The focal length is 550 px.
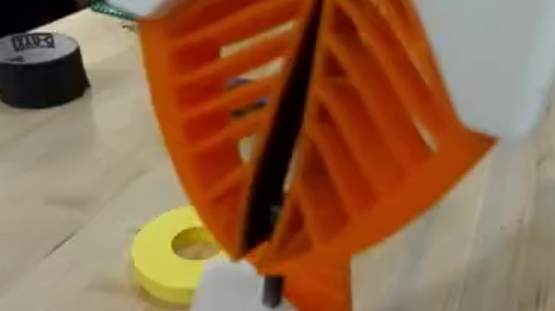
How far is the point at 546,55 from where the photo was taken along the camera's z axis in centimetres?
9.3

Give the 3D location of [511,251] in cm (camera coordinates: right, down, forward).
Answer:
(18.6, 7.6, 41.5)

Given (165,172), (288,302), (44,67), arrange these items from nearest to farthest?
1. (288,302)
2. (165,172)
3. (44,67)

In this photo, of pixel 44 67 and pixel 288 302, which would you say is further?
pixel 44 67

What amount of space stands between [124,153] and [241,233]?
40.5 cm

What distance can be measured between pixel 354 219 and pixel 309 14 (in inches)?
1.83

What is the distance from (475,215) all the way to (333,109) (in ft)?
1.22

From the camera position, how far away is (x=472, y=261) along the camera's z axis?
405mm

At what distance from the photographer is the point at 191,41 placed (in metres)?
0.14

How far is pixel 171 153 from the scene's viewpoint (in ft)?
0.48

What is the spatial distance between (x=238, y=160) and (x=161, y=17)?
3.9cm

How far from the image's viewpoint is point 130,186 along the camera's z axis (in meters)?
0.48

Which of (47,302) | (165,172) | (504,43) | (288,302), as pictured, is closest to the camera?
(504,43)

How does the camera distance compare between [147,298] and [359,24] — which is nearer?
[359,24]

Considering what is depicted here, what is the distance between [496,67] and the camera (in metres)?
0.10

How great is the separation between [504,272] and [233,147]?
0.32 m

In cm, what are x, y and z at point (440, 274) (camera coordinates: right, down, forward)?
(12.1, 8.8, 39.4)

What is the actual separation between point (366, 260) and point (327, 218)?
0.949 ft

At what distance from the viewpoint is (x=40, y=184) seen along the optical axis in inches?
19.07

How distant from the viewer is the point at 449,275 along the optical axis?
0.39m

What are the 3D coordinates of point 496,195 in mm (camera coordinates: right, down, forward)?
(199, 36, 478)

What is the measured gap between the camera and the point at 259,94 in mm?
134

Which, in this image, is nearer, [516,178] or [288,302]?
[288,302]
